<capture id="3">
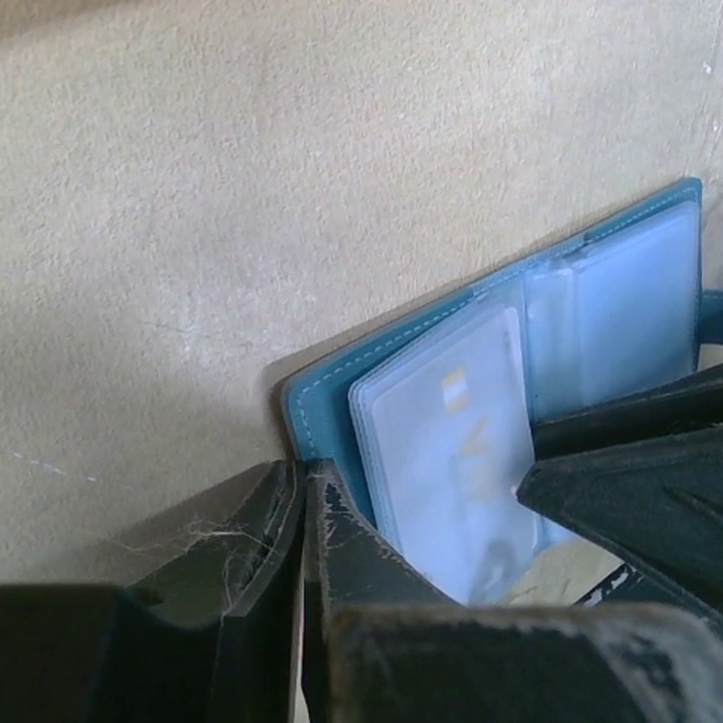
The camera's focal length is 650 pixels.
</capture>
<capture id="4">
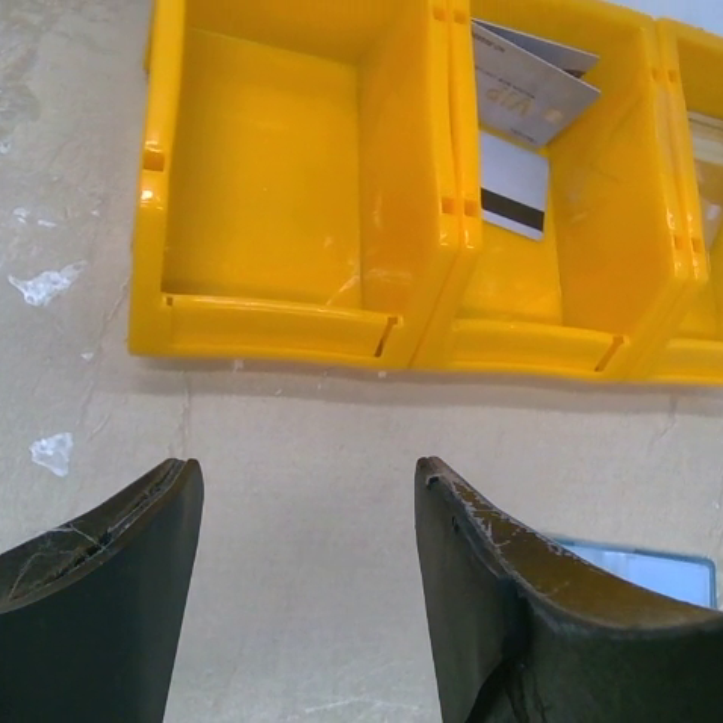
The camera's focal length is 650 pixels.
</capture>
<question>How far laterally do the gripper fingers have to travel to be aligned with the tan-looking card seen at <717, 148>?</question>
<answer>It's 23.2 centimeters to the right.</answer>
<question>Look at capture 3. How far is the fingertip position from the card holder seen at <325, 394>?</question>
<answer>2.0 centimeters from the fingertips.</answer>
